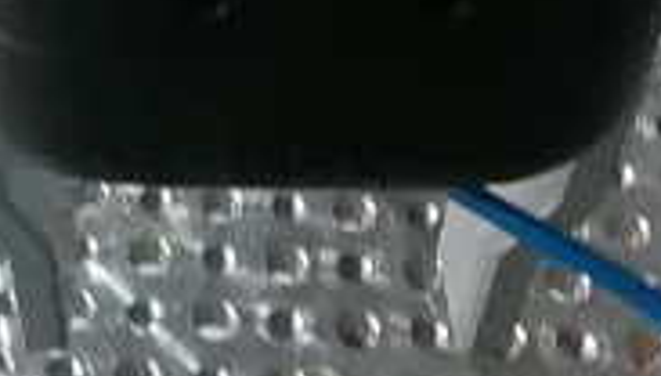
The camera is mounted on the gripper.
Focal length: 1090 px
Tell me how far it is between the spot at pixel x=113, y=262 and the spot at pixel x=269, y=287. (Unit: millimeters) It's about 32 millimeters.
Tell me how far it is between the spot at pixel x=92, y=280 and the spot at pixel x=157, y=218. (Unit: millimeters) It's about 20 millimeters.
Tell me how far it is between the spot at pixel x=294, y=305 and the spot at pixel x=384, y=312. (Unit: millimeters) It's about 18 millimeters.
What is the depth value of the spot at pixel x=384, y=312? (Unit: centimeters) Approximately 22.1 centimeters.
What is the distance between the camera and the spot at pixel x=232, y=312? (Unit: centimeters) Somewhere near 21.7 centimeters.
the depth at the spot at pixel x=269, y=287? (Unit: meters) Looks like 0.221 meters.
